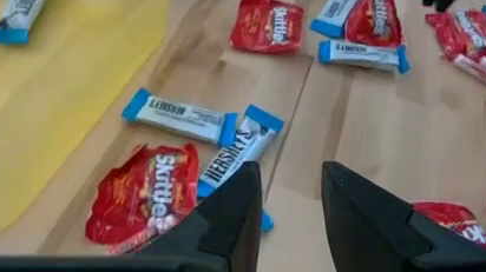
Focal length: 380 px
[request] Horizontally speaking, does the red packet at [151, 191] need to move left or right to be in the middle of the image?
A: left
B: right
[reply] B: right
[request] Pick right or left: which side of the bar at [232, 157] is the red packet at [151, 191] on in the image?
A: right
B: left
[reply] B: left
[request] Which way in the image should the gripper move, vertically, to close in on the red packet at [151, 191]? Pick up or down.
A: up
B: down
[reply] B: down
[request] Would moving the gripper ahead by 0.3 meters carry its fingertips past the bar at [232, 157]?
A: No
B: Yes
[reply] B: Yes
